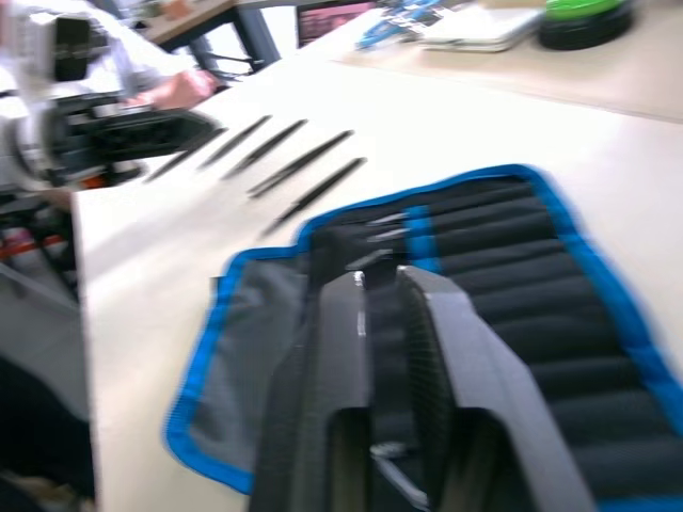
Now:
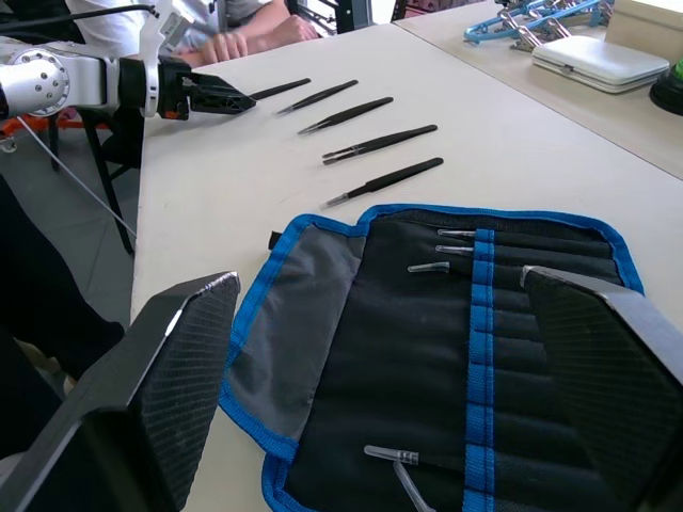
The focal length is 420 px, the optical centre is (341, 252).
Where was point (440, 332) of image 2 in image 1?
[393, 317]
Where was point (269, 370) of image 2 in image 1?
[235, 412]
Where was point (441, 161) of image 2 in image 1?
[361, 160]
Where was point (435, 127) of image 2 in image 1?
[351, 131]
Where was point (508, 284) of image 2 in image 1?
[452, 249]
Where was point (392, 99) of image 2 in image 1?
[306, 120]
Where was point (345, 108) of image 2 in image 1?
[262, 141]
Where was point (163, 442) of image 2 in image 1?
on the gripper
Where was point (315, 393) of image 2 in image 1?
hidden
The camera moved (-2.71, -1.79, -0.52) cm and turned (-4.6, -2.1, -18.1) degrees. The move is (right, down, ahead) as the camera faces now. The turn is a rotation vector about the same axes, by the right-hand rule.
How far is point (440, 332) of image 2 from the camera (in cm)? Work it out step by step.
In image 1: (393, 317)
Lens distortion: small
Without the rotation = (393, 317) rotated by (4.6, 2.1, 18.1) degrees = (390, 299)
Disparity in x = 390 − 440 = -50 px
Pixels from centre = 390 − 341 = 49 px
Depth = (focal length × move right − pixels from centre × move ahead) ÷ disparity = (420 × (-2.71) − 49 × (-0.52)) ÷ (-50) = (-1138.2 − (-25.48)) ÷ (-50) = -1112.72 ÷ (-50) = 22.3 cm
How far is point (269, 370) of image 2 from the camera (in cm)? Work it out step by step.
In image 1: (235, 412)
Lens distortion: small
Without the rotation = (235, 412) rotated by (4.6, 2.1, 18.1) degrees = (216, 337)
Disparity in x = 216 − 269 = -53 px
Pixels from centre = 216 − 341 = -125 px
Depth = (focal length × move right − pixels from centre × move ahead) ÷ disparity = (420 × (-2.71) − (-125) × (-0.52)) ÷ (-53) = (-1138.2 − 65) ÷ (-53) = -1203.2 ÷ (-53) = 22.7 cm
